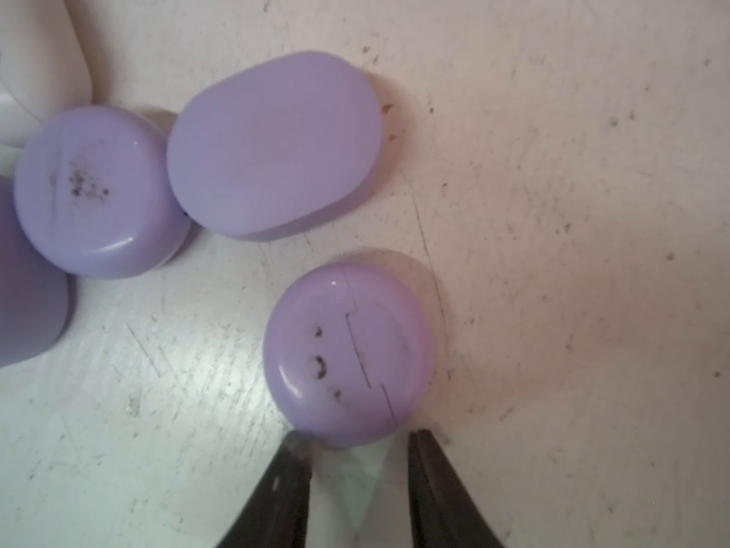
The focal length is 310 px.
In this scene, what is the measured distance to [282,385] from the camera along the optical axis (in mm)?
86

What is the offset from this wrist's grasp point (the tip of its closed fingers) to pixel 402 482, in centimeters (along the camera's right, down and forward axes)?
(1.2, 1.4, 0.7)

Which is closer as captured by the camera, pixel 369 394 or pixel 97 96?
pixel 369 394

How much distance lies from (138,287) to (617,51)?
0.580 ft

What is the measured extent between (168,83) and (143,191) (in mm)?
44

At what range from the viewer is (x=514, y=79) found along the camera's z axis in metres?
0.10

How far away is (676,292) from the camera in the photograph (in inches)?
3.93

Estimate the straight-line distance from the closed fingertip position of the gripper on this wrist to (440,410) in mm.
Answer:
26

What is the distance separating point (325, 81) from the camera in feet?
0.27

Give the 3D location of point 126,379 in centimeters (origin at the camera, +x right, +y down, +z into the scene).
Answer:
(-8.2, 3.4, 10.5)

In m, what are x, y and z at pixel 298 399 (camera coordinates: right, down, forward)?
(-0.019, 0.033, 0.085)

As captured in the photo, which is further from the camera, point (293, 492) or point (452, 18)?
point (452, 18)

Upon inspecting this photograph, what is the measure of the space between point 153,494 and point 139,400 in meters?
0.03

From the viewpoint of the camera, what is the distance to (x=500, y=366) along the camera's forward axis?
10.2cm

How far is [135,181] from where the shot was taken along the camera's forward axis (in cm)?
8.5

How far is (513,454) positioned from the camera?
0.10 metres

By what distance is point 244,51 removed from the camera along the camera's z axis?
104 mm

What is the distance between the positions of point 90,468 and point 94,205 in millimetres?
85

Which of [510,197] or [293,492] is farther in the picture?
[510,197]

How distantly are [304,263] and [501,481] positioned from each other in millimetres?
94

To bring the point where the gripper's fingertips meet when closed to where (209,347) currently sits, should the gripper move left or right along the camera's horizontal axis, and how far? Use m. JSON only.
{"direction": "left", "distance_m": 0.053}

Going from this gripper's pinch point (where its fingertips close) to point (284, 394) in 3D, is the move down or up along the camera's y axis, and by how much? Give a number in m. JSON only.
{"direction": "up", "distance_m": 0.019}

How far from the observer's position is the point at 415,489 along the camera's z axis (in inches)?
3.59

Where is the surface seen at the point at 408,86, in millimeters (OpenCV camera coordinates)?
(14, -59, 103)

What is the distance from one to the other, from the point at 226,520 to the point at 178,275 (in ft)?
0.26
